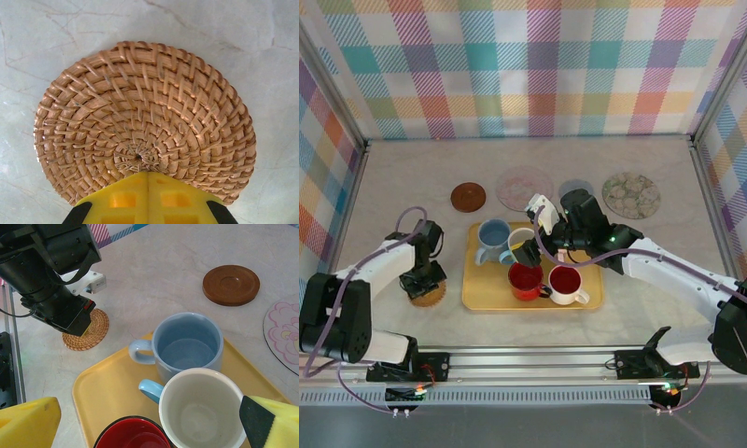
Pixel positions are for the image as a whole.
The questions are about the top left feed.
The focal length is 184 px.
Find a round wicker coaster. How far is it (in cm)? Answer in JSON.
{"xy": [145, 140], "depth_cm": 8.5}
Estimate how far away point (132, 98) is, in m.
0.077
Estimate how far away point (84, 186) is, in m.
0.096
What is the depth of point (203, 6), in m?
0.066
